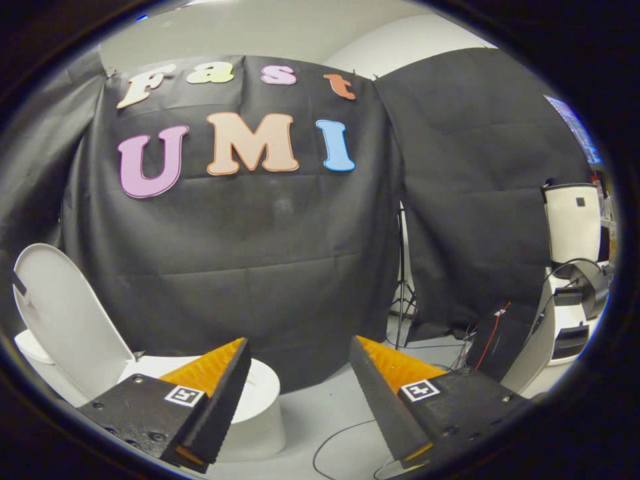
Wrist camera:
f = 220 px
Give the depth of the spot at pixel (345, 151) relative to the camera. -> Its depth is about 894 millimetres.
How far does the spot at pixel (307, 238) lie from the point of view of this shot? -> Maybe 767 millimetres.
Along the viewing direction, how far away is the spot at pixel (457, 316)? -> The depth is 909 millimetres.
